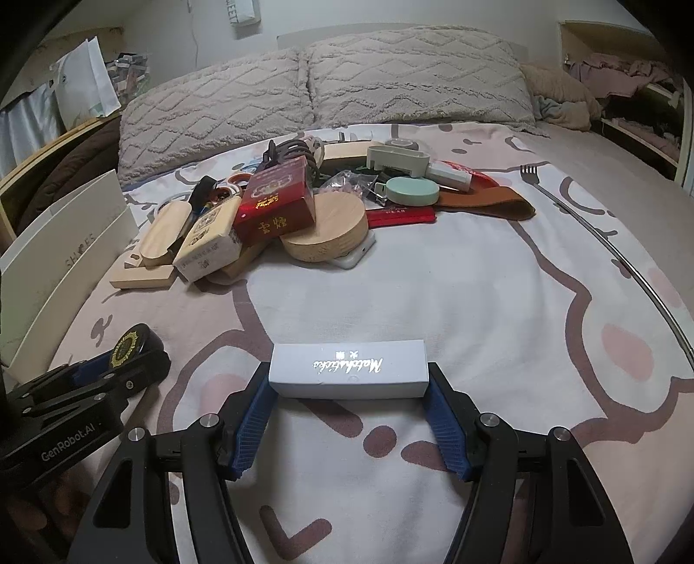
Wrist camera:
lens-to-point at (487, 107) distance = 518 mm
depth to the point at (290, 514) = 78 mm
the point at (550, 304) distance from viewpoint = 131 mm
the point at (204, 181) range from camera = 254 mm
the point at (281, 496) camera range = 84 mm
